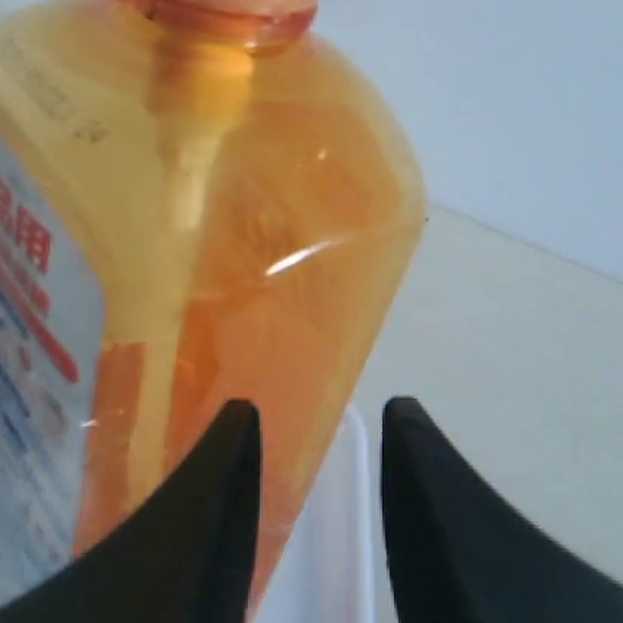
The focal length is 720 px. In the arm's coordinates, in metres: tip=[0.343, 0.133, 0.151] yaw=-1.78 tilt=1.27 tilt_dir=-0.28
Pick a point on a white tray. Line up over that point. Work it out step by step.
White tray: at (320, 596)
Spot straight below the gripper: below the image
Gap right in the image ≈ 0.038 m
Gap up in the image ≈ 0.063 m
Image right, in the arm's axes = (cos(yaw), sin(yaw)) = (cos(-1.78), sin(-1.78)) = (-0.208, -0.978)
Image up, in the arm's axes = (-sin(yaw), cos(yaw)) = (0.978, -0.208)
Move = gap right · image right + gap up · image up = 0.038 · (-0.208, -0.978) + 0.063 · (0.978, -0.208) = (0.054, -0.050) m
Goal = tip + move = (0.343, 0.133) + (0.054, -0.050) = (0.397, 0.083) m
Distance to move = √(0.054² + (-0.050)²) = 0.074 m
Already lined up (within 0.02 m)? 0.074 ≥ 0.02, so no
